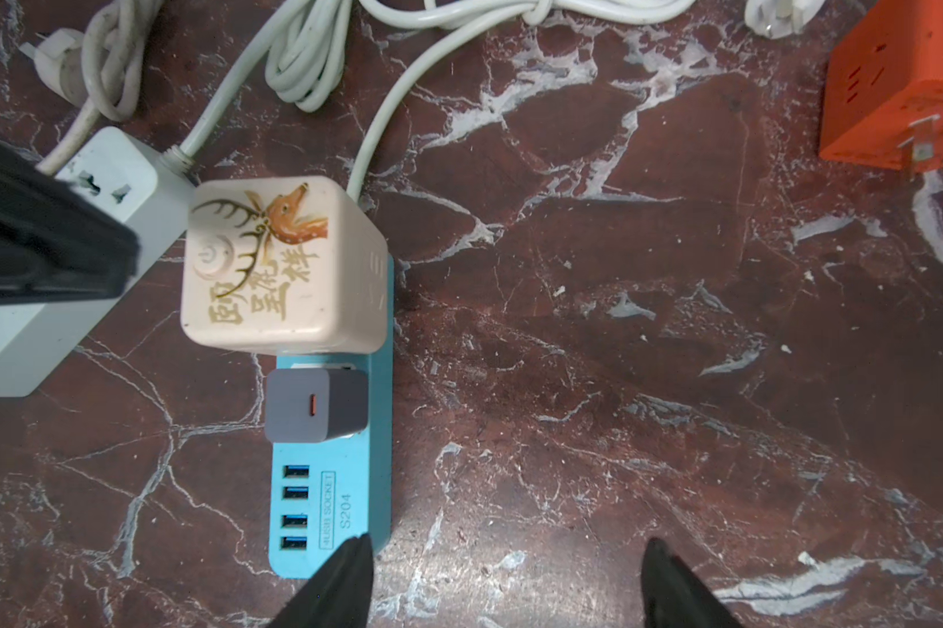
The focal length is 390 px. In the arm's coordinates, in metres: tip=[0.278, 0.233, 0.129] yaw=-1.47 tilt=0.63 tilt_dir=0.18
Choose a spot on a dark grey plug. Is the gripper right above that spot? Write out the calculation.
Dark grey plug: at (316, 401)
Going straight down, the gripper lands at: (515, 474)
Error right in the picture: about -0.079 m
Error up in the picture: about 0.036 m
Picture right, in the arm's axes = (cos(yaw), sin(yaw)) = (cos(-1.47), sin(-1.47)) = (0.101, -0.995)
Picture up, in the arm's axes = (-sin(yaw), cos(yaw)) = (0.995, 0.101)
Move = error right * picture right + error up * picture up = -0.079 * (0.101, -0.995) + 0.036 * (0.995, 0.101) = (0.028, 0.082) m
Target = tip + move = (0.278, 0.233) + (0.028, 0.082) = (0.306, 0.315) m
Length of the move = sqrt(0.028^2 + 0.082^2) = 0.087 m
Lined up (within 0.02 m)? 0.087 >= 0.02, so no
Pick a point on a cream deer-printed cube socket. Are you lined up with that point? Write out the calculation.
Cream deer-printed cube socket: at (286, 251)
Going straight down, the gripper lands at: (515, 474)
Error right in the picture: about -0.078 m
Error up in the picture: about 0.084 m
Picture right, in the arm's axes = (cos(yaw), sin(yaw)) = (cos(-1.47), sin(-1.47)) = (0.101, -0.995)
Picture up, in the arm's axes = (-sin(yaw), cos(yaw)) = (0.995, 0.101)
Move = error right * picture right + error up * picture up = -0.078 * (0.101, -0.995) + 0.084 * (0.995, 0.101) = (0.076, 0.086) m
Target = tip + move = (0.278, 0.233) + (0.076, 0.086) = (0.354, 0.319) m
Length of the move = sqrt(0.076^2 + 0.086^2) = 0.115 m
Lined up (within 0.02 m)? 0.115 >= 0.02, so no
